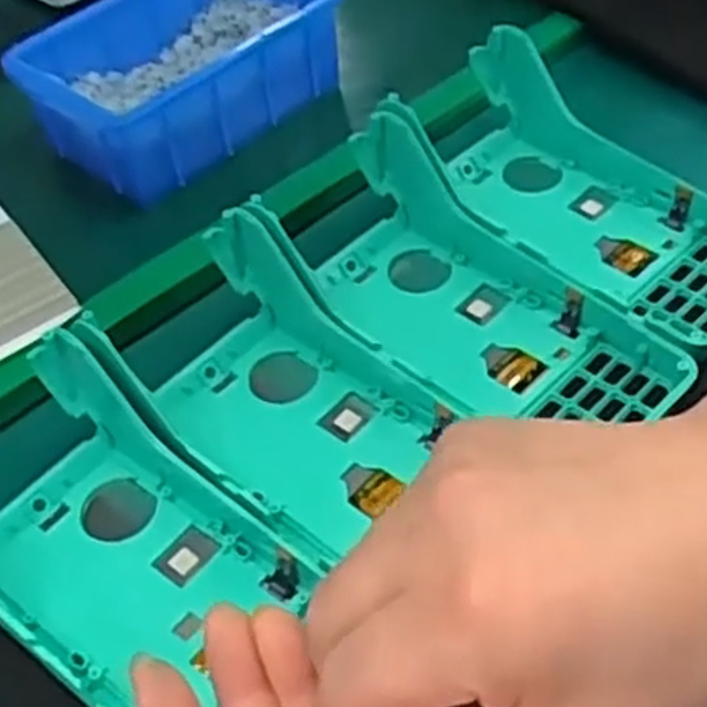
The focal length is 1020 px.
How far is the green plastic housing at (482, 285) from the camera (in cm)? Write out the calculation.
Opposite edges: (350, 139), (663, 414)
Physical size: about 15.9 cm
Size in pixels = sqrt((663 - 350)^2 + (414 - 139)^2) = 417 px
Distance from the camera = focal length * physical size / size in pixels = 1020 * 15.9 / 417 = 38.9 cm
